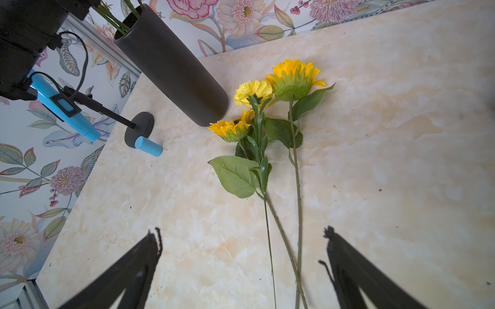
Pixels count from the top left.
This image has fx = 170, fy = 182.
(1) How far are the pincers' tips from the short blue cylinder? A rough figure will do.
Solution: 40 cm
